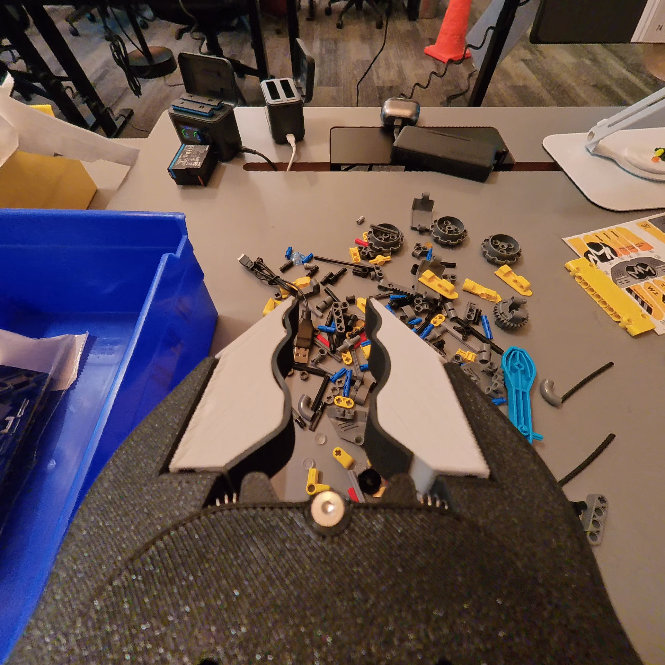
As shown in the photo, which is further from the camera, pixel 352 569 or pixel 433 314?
pixel 433 314

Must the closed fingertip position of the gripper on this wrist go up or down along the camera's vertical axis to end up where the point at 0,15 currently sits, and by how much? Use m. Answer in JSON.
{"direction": "up", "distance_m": 1.455}

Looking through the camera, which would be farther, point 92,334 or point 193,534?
point 92,334

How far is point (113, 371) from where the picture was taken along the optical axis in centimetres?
23.5

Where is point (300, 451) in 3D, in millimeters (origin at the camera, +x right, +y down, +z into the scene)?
(-24, 88, 206)

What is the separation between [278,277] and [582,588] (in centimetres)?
26.1

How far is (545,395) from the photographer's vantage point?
22.2 cm

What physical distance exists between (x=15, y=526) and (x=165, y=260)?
8.00 inches

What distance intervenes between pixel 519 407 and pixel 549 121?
489 mm

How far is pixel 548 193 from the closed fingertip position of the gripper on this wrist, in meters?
0.373

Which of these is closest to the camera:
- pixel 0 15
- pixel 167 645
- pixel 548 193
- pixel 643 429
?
pixel 167 645

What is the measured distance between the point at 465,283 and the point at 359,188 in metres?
0.184

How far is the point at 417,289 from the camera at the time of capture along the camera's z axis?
0.867ft

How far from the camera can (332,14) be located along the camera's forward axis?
2.895 m

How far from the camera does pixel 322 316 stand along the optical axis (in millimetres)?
264

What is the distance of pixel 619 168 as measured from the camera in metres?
0.370

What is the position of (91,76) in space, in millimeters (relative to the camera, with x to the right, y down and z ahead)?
(-1922, -2038, 2223)

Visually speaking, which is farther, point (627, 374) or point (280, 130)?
point (280, 130)

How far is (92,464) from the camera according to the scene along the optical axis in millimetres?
111

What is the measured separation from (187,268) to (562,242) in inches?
14.89

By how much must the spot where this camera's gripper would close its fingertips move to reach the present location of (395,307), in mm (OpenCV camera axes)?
(59, -9, 112)

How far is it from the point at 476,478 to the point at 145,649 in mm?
62

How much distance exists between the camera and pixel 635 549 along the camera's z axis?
0.178m

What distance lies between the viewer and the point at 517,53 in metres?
2.409

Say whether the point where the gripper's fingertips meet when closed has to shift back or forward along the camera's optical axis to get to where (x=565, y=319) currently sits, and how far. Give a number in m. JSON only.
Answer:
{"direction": "forward", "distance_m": 0.109}

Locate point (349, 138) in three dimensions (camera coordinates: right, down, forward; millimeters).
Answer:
(26, -289, 414)

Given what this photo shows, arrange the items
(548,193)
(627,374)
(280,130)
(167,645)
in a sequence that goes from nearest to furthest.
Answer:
(167,645) → (627,374) → (548,193) → (280,130)
